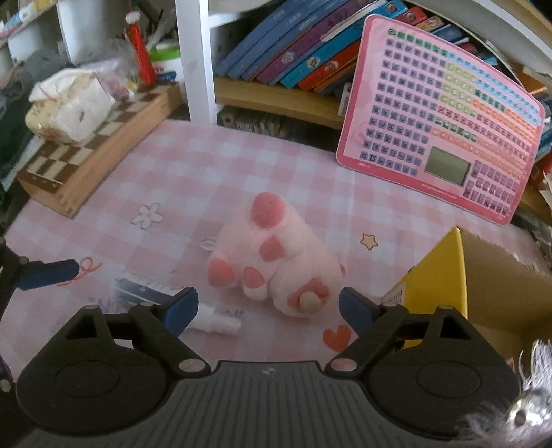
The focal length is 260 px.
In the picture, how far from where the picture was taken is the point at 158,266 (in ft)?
0.765

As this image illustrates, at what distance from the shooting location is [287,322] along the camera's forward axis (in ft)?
0.685

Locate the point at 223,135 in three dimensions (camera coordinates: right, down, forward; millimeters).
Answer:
(-64, -138, 355)

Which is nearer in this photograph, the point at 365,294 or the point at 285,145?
the point at 365,294

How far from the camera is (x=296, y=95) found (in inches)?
14.19

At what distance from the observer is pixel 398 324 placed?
0.249 ft

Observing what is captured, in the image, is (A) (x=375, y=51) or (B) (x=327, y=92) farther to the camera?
(B) (x=327, y=92)

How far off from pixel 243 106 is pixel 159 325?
358 mm

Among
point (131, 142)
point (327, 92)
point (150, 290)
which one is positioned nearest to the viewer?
point (150, 290)

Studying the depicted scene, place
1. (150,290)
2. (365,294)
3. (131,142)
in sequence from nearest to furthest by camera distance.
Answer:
(150,290) < (365,294) < (131,142)

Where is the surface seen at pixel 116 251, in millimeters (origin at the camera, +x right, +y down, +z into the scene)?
(-159, 23, 239)

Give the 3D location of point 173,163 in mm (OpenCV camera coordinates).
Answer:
(-125, -88, 318)

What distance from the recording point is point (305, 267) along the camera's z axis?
17.2 cm

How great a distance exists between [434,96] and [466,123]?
58 mm

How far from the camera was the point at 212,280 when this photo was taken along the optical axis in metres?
0.194

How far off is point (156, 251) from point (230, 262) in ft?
0.335

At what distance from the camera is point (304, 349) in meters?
0.195

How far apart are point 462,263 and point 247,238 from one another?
0.139m

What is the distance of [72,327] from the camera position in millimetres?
61

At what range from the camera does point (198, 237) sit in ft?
0.832

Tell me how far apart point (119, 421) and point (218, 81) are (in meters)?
0.453

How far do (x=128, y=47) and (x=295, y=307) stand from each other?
1.673 feet

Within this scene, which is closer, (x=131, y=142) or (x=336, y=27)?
(x=336, y=27)
